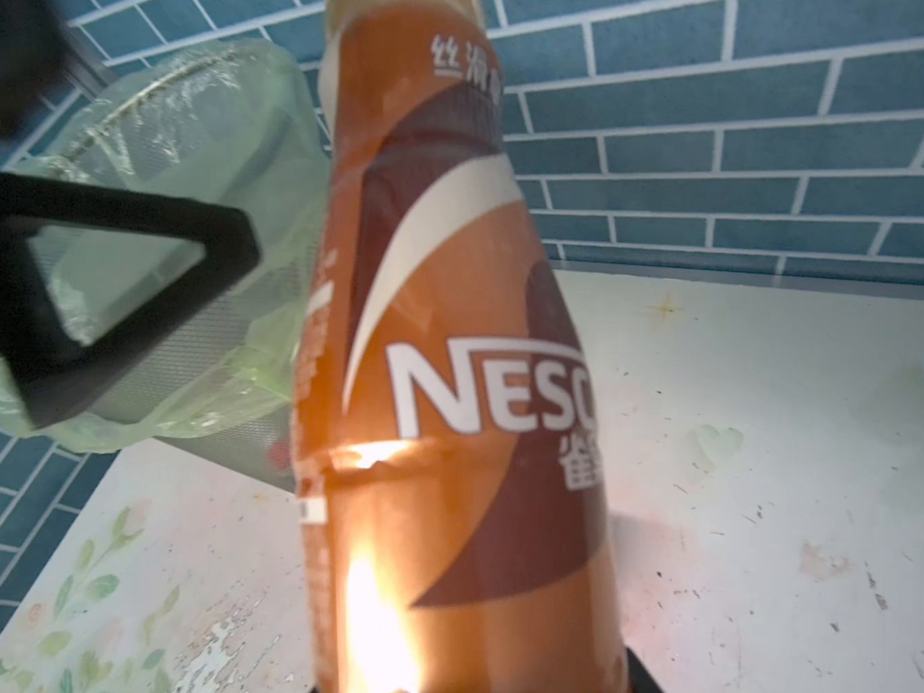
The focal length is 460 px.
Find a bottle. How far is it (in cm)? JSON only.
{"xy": [473, 672], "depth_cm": 5.6}
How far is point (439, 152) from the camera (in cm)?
7.7
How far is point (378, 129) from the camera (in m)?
0.08
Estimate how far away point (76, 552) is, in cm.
58.5
